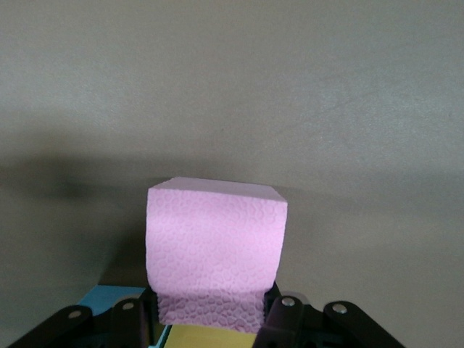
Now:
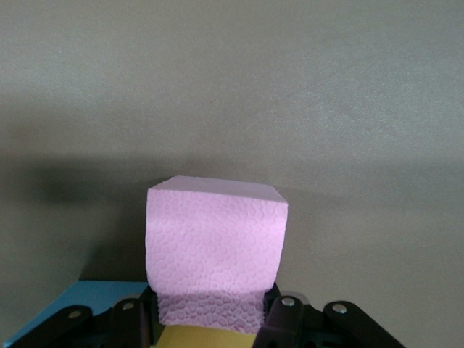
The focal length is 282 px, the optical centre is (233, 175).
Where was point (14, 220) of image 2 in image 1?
[42, 228]
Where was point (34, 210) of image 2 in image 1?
[60, 220]
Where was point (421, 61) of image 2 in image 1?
[412, 98]
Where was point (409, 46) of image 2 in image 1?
[401, 85]
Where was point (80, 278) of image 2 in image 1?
[99, 283]
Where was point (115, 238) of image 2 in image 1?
[132, 248]
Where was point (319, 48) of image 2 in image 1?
[321, 84]
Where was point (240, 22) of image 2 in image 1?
[251, 60]
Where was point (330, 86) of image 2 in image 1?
[330, 118]
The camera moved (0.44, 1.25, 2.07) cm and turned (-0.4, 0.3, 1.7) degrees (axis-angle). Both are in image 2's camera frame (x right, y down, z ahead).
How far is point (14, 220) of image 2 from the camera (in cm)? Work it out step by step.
Match in image 1: (42, 228)
Lens distortion: small
Without the rotation = (42, 228) rotated by (0.4, -0.3, -1.7) degrees = (42, 232)
Shift in x = 42 - 14 = 28 px
Pixels from centre = 42 - 233 = -191 px
Depth = (focal length · move right - pixels from centre · move ahead) / shift = (282 · 0.44 - (-191) · 2.07) / 28 = (124.08 - (-395.37)) / 28 = 519.45 / 28 = 18.6 cm
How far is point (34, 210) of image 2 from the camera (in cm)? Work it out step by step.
Match in image 1: (60, 220)
Lens distortion: small
Without the rotation = (60, 220) rotated by (0.4, -0.3, -1.7) degrees = (60, 223)
Shift in x = 60 - 34 = 26 px
Pixels from centre = 60 - 233 = -173 px
Depth = (focal length · move right - pixels from centre · move ahead) / shift = (282 · 0.44 - (-173) · 2.07) / 26 = (124.08 - (-358.11)) / 26 = 482.19 / 26 = 18.5 cm
